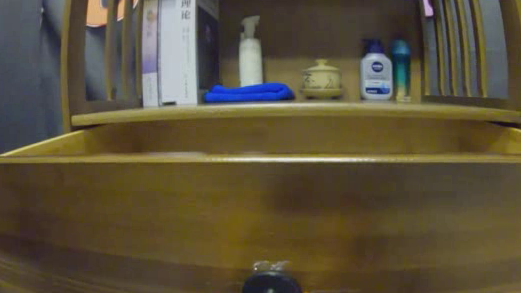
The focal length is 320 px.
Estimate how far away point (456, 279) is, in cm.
13.4
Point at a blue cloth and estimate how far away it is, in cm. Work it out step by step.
Location: (262, 93)
Opposite edges: (206, 94), (292, 91)
Size in pixels = √((292 - 206)² + (94 - 91)²) = 86 px
True size ≈ 13.9 cm
Depth = focal length × true size / size in pixels = 320 × 13.9 / 86 = 51.7 cm
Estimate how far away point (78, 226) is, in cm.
14.5
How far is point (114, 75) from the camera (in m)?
0.421
